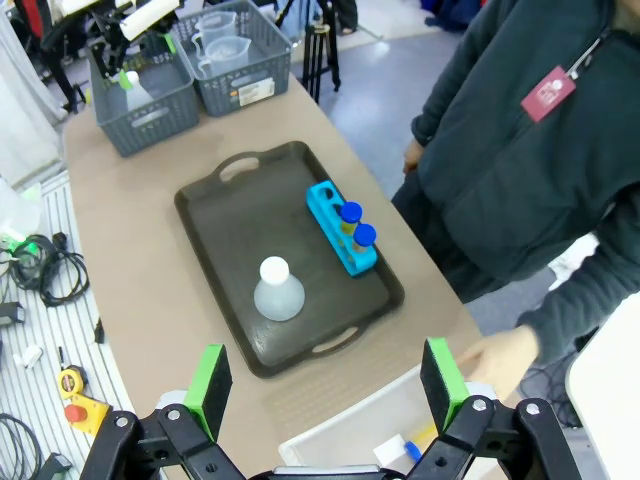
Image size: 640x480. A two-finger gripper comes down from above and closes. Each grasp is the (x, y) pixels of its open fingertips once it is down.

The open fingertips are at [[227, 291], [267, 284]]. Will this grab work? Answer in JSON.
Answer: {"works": false, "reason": "finger_hits_object"}

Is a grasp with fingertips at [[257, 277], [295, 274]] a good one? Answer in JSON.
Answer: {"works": true}

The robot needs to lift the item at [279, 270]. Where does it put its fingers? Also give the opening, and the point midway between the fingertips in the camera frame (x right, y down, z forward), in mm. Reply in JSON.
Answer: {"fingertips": [[255, 281], [296, 273]], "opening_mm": 58, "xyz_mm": [-62, 42, 504]}

